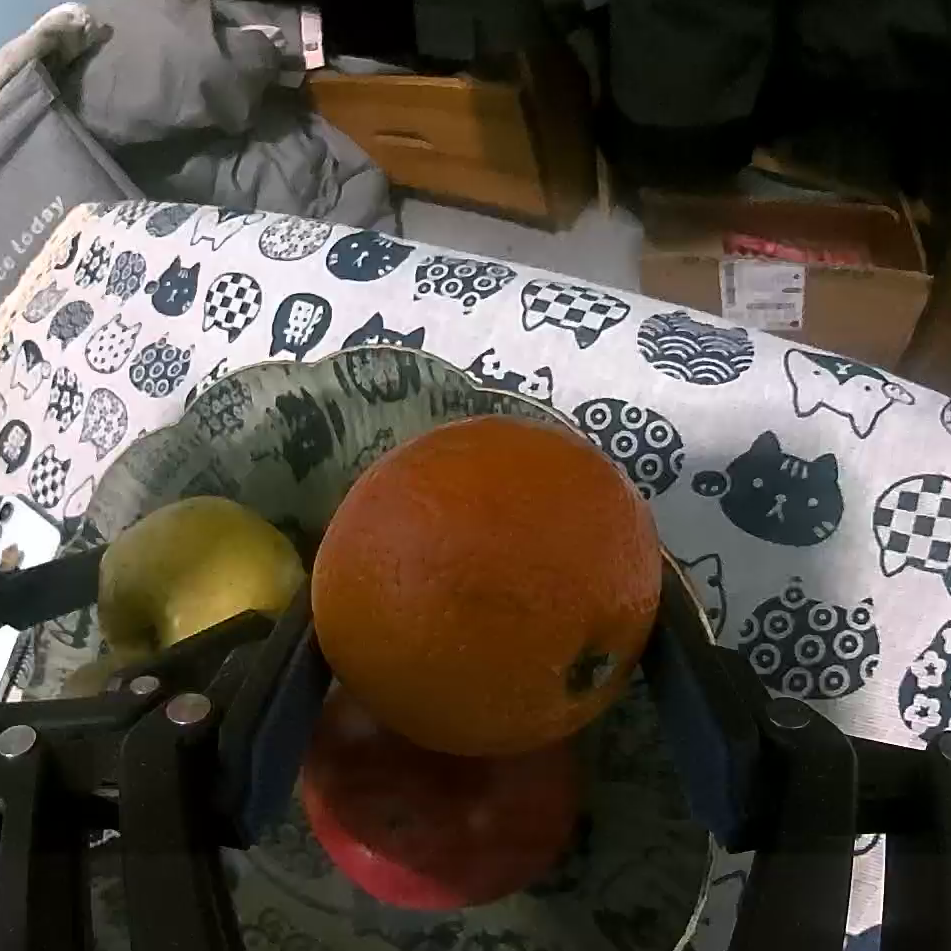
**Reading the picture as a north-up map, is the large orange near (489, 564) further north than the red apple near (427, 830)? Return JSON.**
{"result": "yes"}

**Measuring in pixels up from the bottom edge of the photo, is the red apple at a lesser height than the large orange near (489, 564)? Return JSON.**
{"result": "yes"}

